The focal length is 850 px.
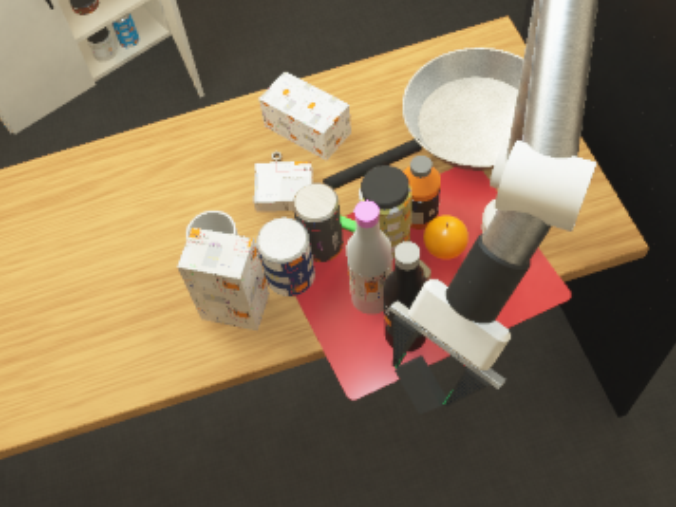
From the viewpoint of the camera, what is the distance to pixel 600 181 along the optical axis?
1.332 meters

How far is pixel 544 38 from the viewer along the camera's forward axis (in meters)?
0.752

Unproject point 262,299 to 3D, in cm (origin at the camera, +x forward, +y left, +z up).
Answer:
(123.6, 11.0, -6.7)

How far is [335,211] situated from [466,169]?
274 millimetres

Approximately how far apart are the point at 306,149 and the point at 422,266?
0.972ft

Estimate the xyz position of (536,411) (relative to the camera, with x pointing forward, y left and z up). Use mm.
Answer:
(2037, -467, -373)

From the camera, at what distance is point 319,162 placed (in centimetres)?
138.5

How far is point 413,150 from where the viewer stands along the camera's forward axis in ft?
4.371

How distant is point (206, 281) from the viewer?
1133 mm

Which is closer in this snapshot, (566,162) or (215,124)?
(566,162)

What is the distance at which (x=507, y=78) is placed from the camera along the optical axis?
1.430 metres

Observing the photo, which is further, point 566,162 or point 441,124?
point 441,124

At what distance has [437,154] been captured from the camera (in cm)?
132.0

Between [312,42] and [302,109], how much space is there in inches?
54.96

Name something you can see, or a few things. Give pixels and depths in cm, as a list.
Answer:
- box [306, 114]: 134.2 cm
- bottle [424, 192]: 122.7 cm

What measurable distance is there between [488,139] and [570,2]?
63.8 cm

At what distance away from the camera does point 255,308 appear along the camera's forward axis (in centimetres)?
120.2
